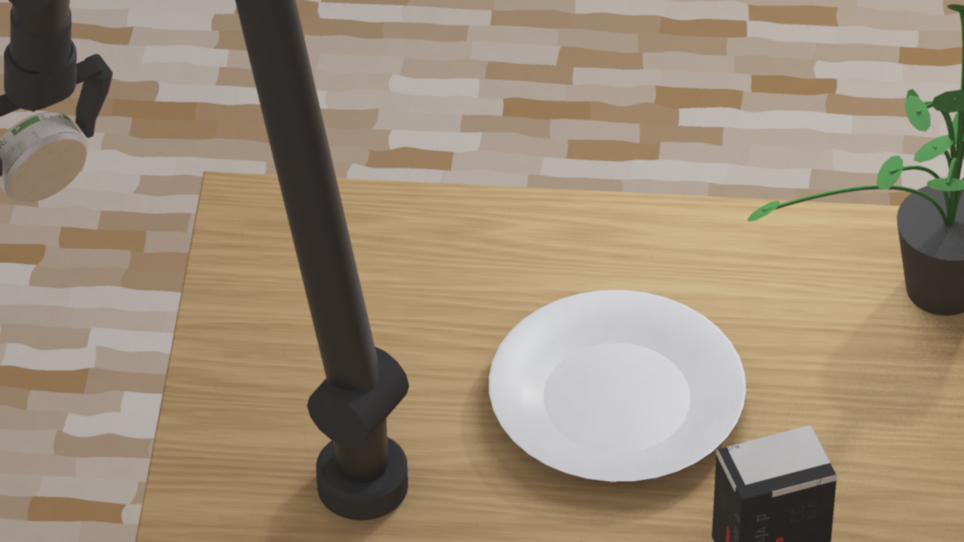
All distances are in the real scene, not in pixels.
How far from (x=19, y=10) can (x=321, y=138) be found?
0.937ft

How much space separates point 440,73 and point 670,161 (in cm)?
32.4

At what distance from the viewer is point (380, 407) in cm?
329.1

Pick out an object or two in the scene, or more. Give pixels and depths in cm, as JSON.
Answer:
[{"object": "can", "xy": [41, 156], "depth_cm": 332.5}]

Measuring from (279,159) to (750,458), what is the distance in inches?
18.78

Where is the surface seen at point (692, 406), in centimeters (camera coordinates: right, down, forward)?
(19.3, 12.4, 346.1)

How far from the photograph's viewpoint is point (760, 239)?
3.614 metres

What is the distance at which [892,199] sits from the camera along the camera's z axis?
456.9 centimetres

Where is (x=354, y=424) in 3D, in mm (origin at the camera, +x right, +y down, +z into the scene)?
(-111, 133, 3282)

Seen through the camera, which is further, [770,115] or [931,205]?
[770,115]

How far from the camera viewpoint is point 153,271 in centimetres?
449.8

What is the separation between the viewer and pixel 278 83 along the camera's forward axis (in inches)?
120.18

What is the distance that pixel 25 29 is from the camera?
3.186 meters

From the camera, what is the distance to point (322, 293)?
10.508 feet

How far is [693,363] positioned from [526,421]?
6.73 inches

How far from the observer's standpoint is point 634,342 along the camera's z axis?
3.516m

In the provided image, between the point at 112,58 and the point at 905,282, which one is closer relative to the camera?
the point at 905,282
